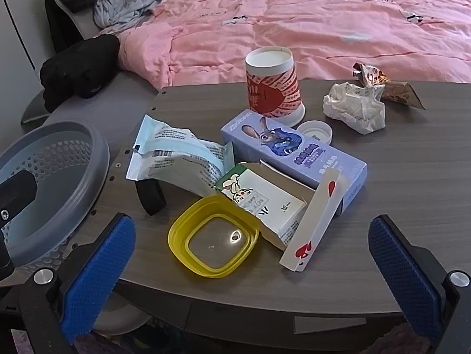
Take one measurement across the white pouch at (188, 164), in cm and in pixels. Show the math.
Real size ≈ 9.2 cm
Opposite edges: (133, 145), (222, 176)
Size in pixels = √((222 − 133)² + (176 − 145)²) = 94 px
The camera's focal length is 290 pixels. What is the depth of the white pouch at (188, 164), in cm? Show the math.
Depth = focal length × real size / size in pixels = 290 × 9.2 / 94 = 28.4 cm
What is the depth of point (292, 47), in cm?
69.4
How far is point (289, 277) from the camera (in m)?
0.209
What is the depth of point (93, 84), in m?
0.769
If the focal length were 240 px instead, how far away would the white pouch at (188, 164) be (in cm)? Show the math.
Depth = focal length × real size / size in pixels = 240 × 9.2 / 94 = 23.5 cm
